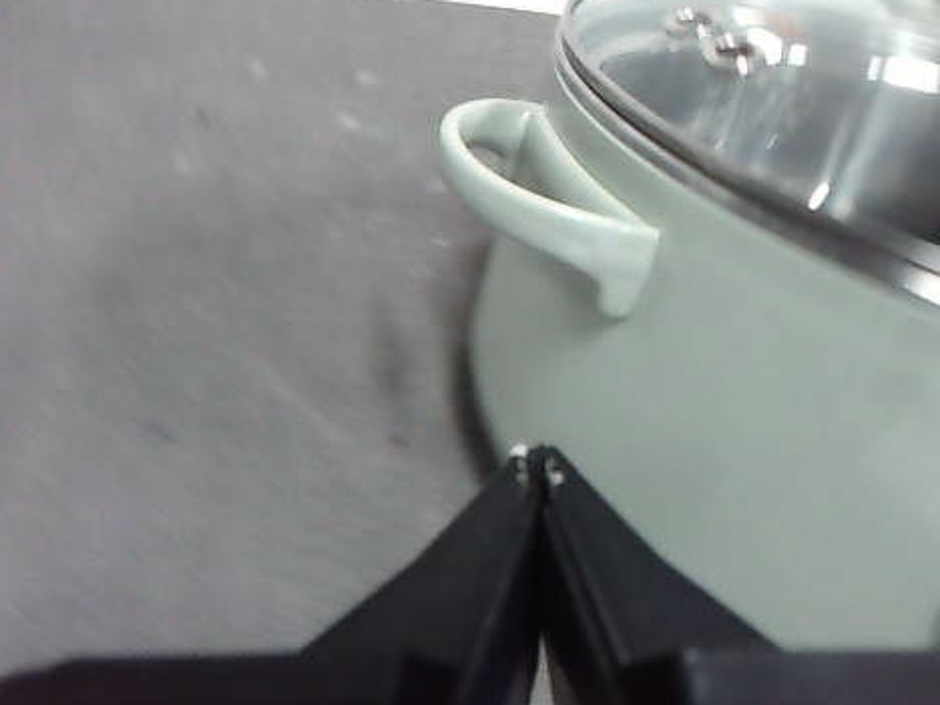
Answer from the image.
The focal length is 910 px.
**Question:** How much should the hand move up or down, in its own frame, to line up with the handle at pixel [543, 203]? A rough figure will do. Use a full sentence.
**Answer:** The TCP, moving up or down in the gripper's frame to center on the handle at pixel [543, 203], needs to go 2 centimetres up.

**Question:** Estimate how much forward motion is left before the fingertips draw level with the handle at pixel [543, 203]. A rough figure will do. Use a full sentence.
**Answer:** Along the gripper's pointing direction, the handle at pixel [543, 203] lies ahead of the fingertips by 8 centimetres.

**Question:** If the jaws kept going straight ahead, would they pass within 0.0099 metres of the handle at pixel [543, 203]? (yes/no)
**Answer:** No.

